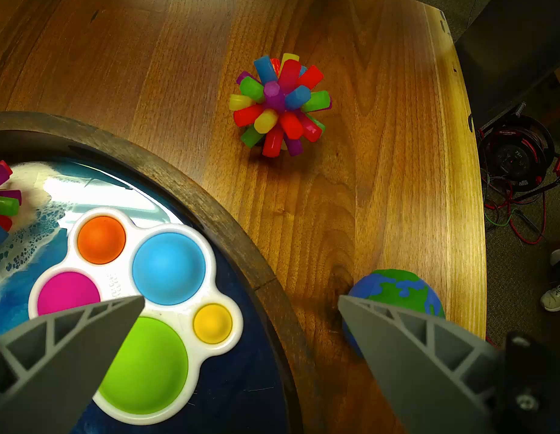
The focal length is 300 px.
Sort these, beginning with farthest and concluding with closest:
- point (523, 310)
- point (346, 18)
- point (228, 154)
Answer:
point (523, 310) → point (346, 18) → point (228, 154)

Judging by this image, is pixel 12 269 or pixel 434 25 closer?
pixel 12 269

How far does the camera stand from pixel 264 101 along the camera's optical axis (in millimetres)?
196

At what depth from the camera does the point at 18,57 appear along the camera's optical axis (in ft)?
0.72

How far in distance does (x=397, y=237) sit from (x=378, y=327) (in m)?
0.18

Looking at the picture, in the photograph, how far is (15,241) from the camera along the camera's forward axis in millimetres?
170

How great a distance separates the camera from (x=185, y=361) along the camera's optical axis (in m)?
0.17

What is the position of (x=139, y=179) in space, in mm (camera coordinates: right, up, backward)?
(-91, 25, -182)

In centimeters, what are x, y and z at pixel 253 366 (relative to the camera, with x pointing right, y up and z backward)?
(-1.6, -9.7, -18.5)

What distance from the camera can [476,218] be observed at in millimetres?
274

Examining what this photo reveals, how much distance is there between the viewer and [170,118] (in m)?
0.23

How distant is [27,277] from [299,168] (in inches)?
8.68

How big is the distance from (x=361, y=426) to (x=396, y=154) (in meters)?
0.23

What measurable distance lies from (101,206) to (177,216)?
5.6cm

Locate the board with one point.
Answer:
[147, 298]

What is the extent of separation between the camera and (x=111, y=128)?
0.22m

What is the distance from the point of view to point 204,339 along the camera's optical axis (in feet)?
0.58

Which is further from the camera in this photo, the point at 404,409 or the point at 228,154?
the point at 228,154
